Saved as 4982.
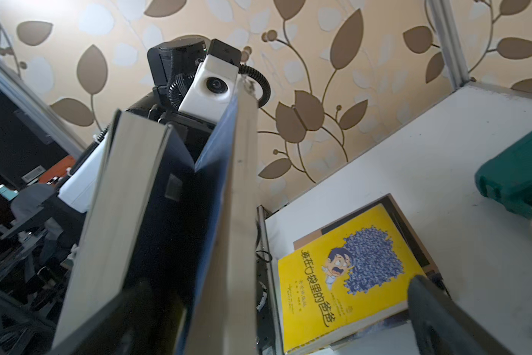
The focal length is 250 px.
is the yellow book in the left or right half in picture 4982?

right

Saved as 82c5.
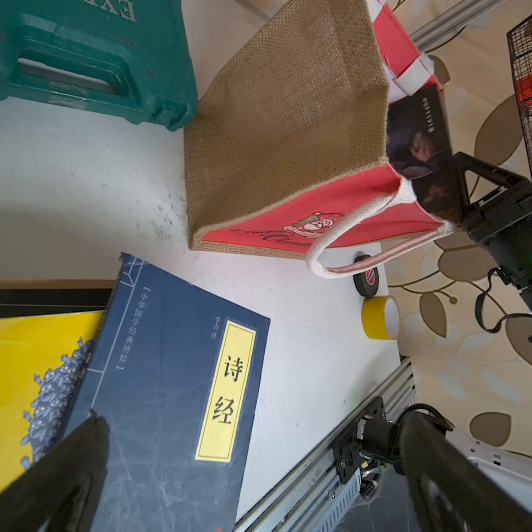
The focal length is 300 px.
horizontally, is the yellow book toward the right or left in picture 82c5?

left

